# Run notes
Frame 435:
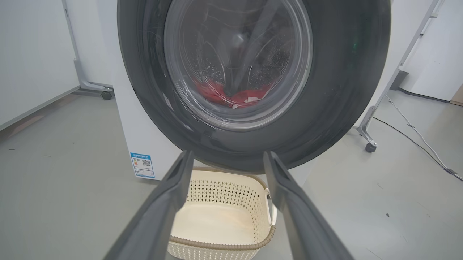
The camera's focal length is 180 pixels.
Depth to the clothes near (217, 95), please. The depth is 44.3 cm.
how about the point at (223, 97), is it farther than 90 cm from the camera No.
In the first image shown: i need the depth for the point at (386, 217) That's 63.9 cm.
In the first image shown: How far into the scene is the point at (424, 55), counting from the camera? It's roughly 206.5 cm from the lens.
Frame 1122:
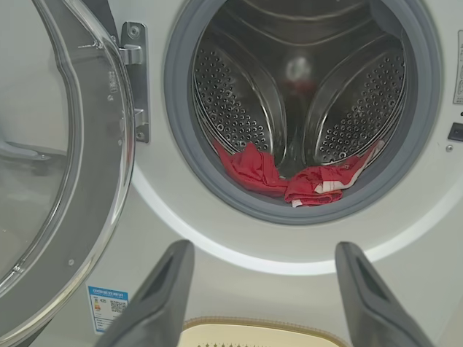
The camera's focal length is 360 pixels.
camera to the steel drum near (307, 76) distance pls Approximately 68.7 cm.
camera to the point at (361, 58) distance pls Its depth is about 65.3 cm.
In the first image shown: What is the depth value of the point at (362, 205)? I'd estimate 67.7 cm.
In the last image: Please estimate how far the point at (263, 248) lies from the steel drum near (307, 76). Roughly 35.9 cm.
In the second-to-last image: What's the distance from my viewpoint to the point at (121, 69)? I'd say 37.3 cm.
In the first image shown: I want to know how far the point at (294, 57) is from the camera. 37.9 cm, roughly.
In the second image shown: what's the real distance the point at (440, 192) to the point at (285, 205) Best guess: 20.1 cm.
